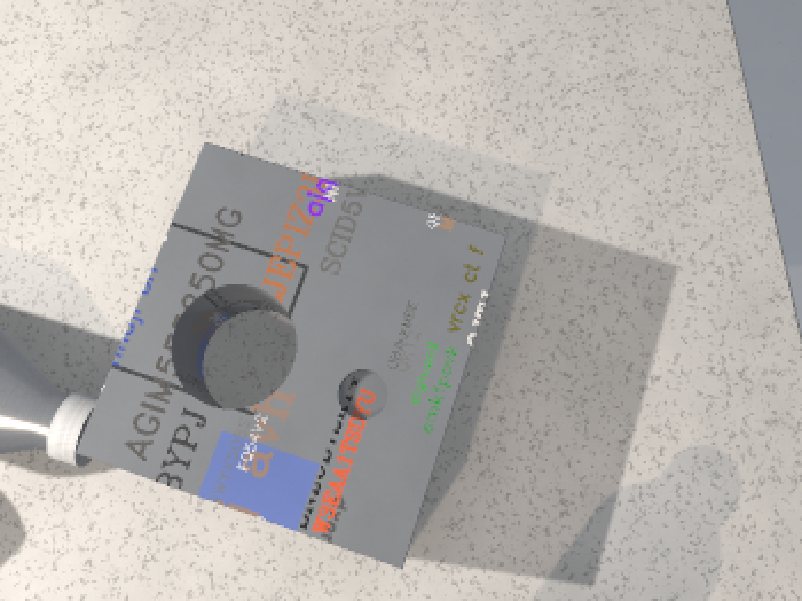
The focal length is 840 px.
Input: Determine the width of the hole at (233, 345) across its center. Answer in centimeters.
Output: approx. 5.3 centimeters
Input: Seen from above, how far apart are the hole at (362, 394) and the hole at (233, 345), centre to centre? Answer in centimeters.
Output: approx. 5.8 centimeters
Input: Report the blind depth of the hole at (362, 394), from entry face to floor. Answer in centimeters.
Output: approx. 0.5 centimeters
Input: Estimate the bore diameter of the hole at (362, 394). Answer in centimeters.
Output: approx. 2.1 centimeters
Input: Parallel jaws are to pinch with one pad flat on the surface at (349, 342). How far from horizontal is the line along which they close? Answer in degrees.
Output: approx. 90 deg
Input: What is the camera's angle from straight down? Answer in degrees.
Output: approx. 12 deg
